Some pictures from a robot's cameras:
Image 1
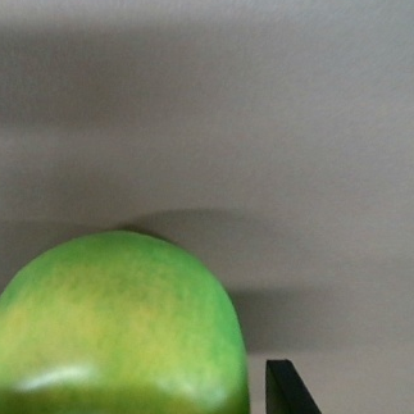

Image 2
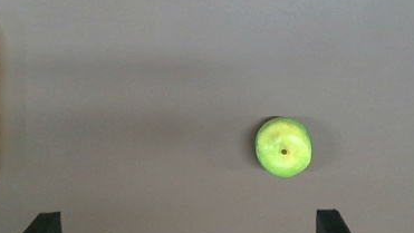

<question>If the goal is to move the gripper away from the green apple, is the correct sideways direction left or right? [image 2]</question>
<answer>left</answer>
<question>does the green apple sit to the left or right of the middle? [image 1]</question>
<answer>left</answer>
